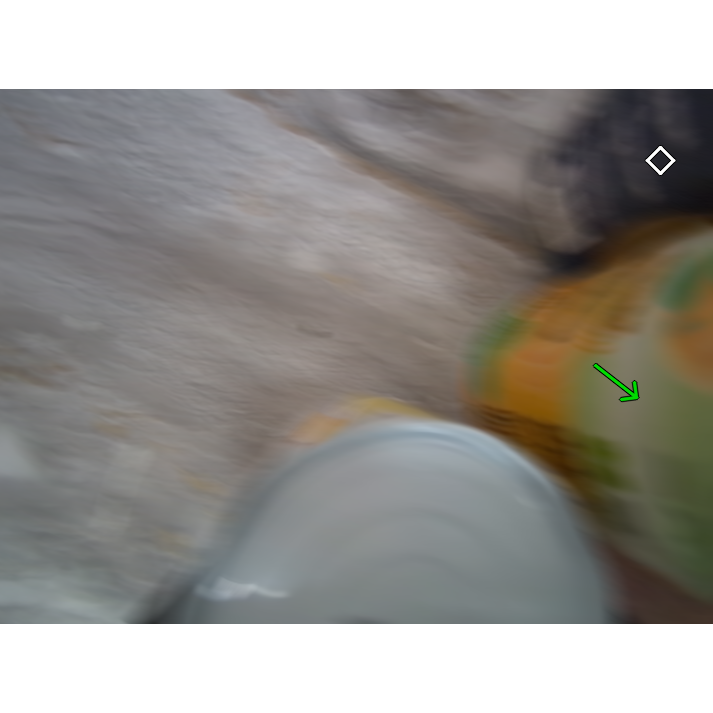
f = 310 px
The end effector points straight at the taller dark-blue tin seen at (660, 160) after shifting 67 mm to the right and 97 mm up.
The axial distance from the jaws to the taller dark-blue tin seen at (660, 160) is 22 mm.
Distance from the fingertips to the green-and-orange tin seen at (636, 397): 78 mm.
